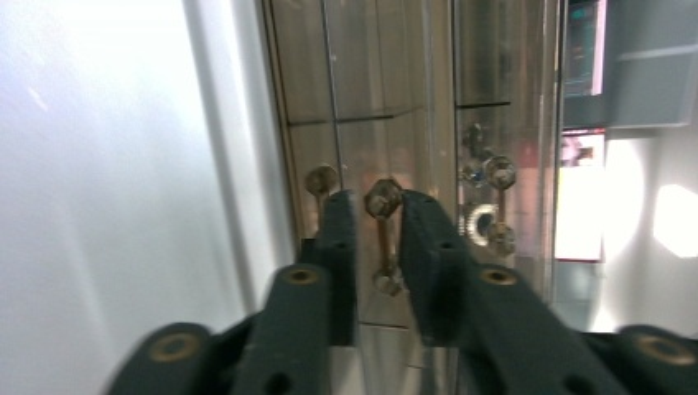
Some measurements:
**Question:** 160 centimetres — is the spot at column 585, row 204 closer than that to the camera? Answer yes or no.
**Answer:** No.

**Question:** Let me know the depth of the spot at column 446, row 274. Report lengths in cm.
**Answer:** 7.6 centimetres.

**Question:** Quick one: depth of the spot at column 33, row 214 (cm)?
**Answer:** 6.9 centimetres.

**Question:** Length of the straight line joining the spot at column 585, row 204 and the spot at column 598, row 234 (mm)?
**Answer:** 213 millimetres.

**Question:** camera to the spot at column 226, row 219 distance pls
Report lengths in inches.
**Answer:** 4.8 inches.

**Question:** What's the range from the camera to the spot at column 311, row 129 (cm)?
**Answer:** 13.3 centimetres.

